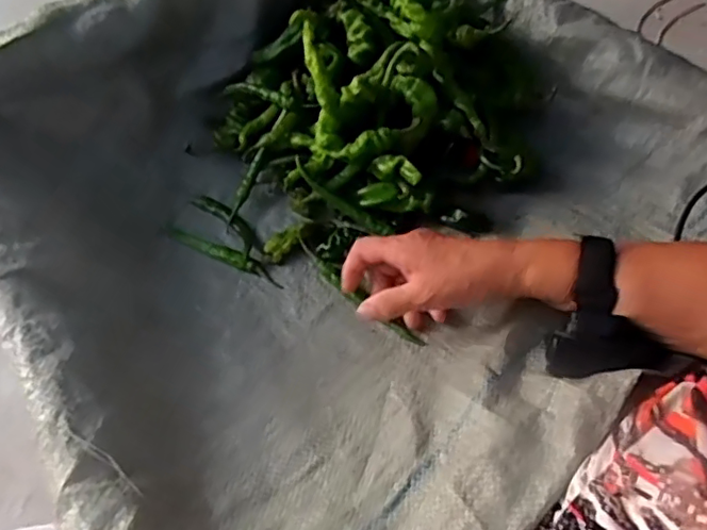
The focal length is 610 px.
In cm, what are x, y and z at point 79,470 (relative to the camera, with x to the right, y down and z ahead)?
(-17.3, 13.0, 38.2)

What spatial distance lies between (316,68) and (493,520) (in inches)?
14.93

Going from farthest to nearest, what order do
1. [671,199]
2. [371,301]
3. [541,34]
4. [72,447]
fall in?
1. [541,34]
2. [671,199]
3. [371,301]
4. [72,447]

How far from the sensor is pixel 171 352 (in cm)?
48.3

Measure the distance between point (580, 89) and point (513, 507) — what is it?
407 mm

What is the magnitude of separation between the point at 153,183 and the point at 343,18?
0.248 m

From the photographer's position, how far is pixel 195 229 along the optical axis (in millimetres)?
588

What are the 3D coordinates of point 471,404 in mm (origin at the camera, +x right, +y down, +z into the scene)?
(86, 102, 441)

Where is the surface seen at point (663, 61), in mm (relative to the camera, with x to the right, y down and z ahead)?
(286, -188, 559)

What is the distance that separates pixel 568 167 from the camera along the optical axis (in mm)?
587

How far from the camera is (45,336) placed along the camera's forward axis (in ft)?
1.420

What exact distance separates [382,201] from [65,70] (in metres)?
0.324

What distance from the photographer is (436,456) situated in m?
0.427

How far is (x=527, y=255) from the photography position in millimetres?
446

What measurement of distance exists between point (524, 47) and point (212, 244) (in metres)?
0.365

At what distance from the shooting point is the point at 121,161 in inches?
22.95

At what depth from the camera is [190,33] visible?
614 mm

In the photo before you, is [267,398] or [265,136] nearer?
[267,398]

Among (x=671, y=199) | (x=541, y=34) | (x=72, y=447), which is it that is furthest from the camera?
(x=541, y=34)

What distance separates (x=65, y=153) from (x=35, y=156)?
2.6cm

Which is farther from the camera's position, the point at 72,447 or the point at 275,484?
the point at 275,484

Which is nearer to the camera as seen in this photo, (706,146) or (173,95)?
(706,146)

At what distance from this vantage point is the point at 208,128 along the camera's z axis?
24.77 inches
